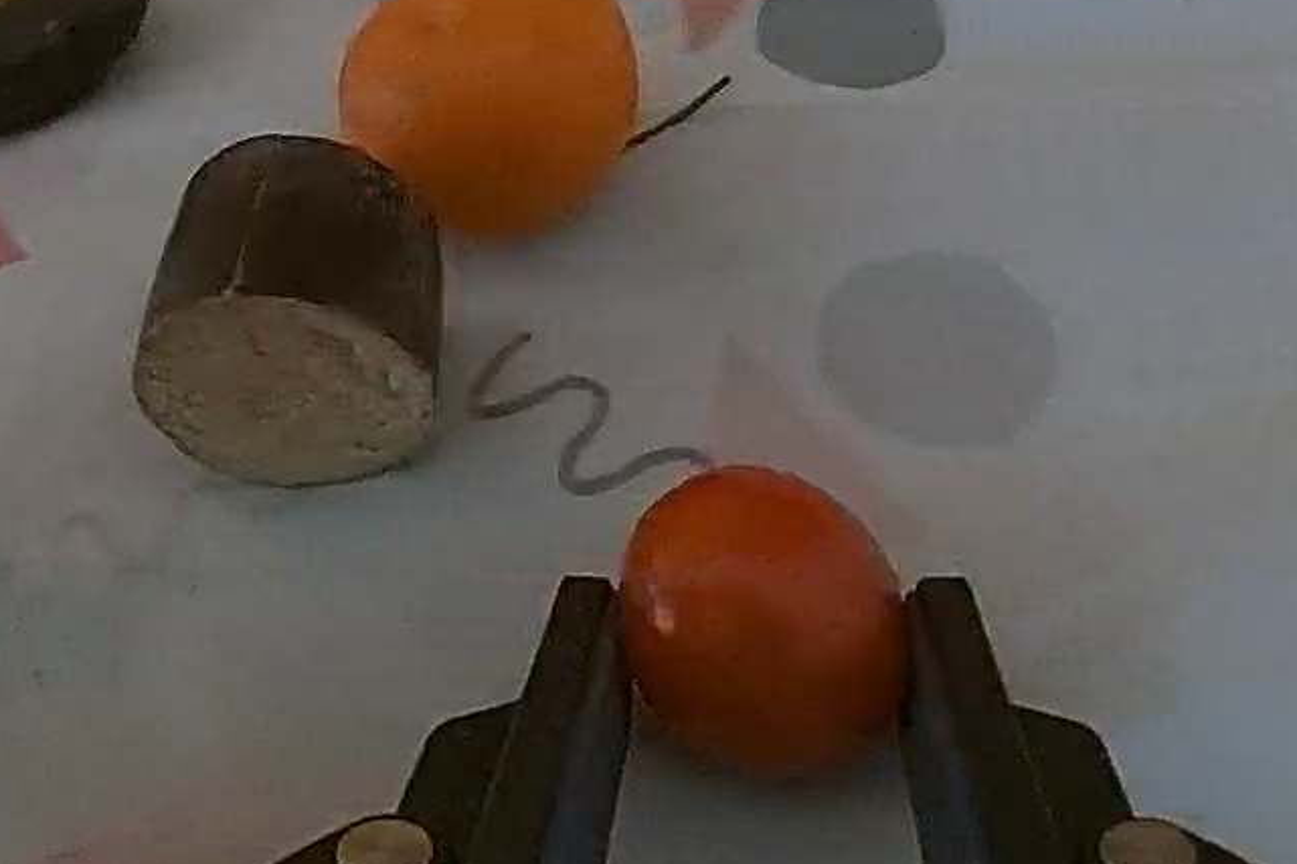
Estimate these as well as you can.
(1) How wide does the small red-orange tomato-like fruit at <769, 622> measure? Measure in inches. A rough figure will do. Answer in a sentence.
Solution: The estimated width of the small red-orange tomato-like fruit at <769, 622> is 1 inch.
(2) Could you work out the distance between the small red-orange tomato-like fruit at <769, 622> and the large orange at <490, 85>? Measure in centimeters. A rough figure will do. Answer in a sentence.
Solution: The Euclidean distance from the small red-orange tomato-like fruit at <769, 622> to the large orange at <490, 85> measures 8 centimeters.
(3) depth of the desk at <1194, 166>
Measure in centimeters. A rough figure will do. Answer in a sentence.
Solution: The desk at <1194, 166> appears at a camera distance of 18 centimeters.
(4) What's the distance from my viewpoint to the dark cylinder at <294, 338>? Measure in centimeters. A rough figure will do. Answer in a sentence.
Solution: The estimated depth of the dark cylinder at <294, 338> from the camera is 13 centimeters.
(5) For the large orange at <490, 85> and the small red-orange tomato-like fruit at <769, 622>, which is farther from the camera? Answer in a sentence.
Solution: Of the two, the large orange at <490, 85> and the small red-orange tomato-like fruit at <769, 622>, the farther is the large orange.
